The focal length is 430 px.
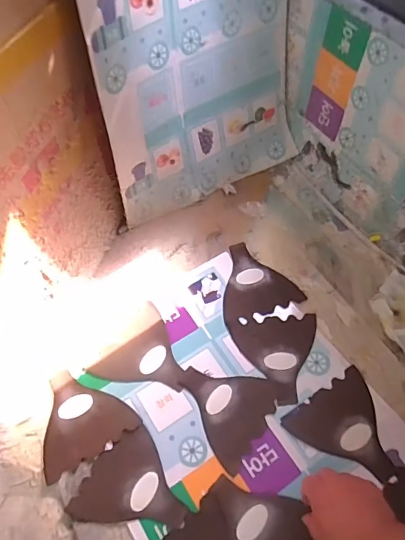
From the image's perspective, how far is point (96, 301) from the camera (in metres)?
0.680

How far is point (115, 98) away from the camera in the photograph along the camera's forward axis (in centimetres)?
60.1

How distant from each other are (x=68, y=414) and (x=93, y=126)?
16.62 inches

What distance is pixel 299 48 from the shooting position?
0.743 m

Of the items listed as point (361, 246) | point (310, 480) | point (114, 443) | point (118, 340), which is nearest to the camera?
point (310, 480)

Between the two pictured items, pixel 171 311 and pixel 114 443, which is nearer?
pixel 114 443

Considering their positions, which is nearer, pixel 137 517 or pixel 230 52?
pixel 137 517

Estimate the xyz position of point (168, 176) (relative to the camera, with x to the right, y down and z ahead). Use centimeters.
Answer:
(-6.1, -16.6, 76.2)

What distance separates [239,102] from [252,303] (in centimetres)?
35.8

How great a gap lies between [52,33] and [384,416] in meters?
0.657

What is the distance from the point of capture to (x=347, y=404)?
2.039ft

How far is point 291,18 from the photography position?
717 mm

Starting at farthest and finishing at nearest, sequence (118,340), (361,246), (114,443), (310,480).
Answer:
(361,246) → (118,340) → (114,443) → (310,480)

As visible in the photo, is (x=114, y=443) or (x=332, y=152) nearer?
(x=114, y=443)

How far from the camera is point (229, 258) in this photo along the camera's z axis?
74.6 cm

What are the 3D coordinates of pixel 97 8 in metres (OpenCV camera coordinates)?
(-0.124, -0.308, 0.506)

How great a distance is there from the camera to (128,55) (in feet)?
1.901

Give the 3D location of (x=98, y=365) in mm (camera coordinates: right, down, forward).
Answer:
(-157, 144, 650)

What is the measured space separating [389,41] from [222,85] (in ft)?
0.861

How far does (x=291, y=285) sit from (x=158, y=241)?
0.248 meters

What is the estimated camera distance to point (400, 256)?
729 mm

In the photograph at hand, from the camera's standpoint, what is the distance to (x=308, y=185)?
828 mm

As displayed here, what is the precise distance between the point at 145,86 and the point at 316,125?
1.071ft
